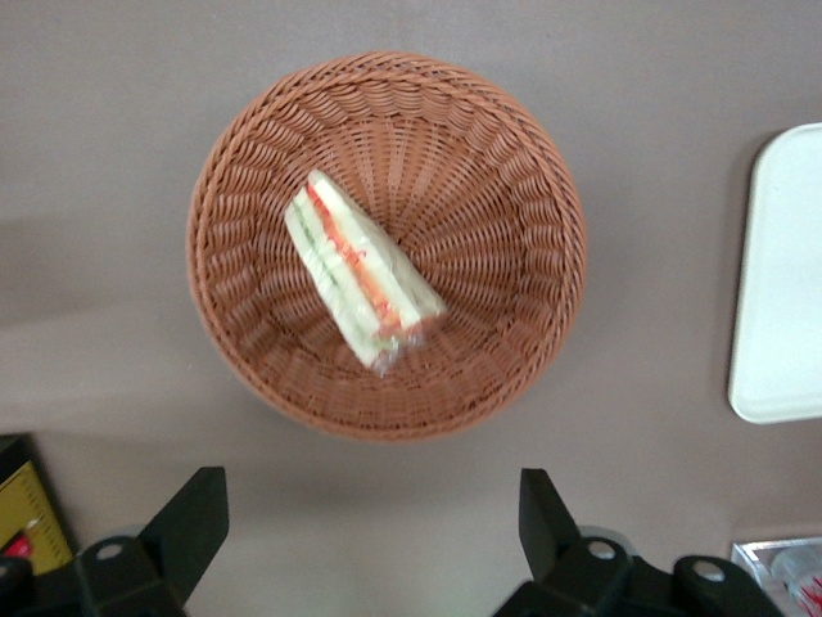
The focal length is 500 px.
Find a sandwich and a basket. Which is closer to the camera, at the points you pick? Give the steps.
Sandwich: at (360, 273), depth: about 32.2 cm
Basket: at (513, 193), depth: about 38.8 cm
Comparison: 32.2 < 38.8
Answer: sandwich
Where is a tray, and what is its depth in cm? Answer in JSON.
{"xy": [782, 283], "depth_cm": 42.9}
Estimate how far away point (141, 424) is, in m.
0.475
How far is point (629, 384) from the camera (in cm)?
46.5
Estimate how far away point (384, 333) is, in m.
0.306
